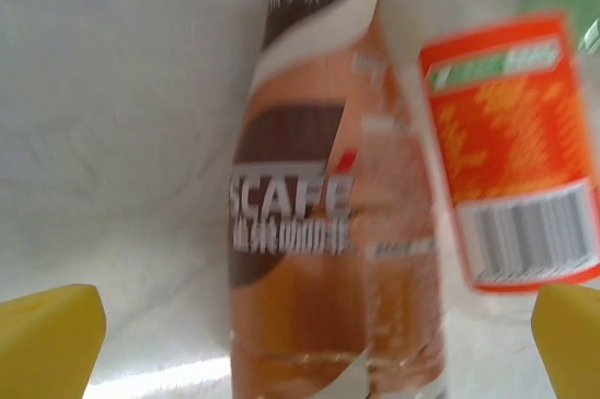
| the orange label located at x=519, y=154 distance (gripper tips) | 6.7 centimeters |
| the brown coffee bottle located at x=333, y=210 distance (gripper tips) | 2.1 centimeters |
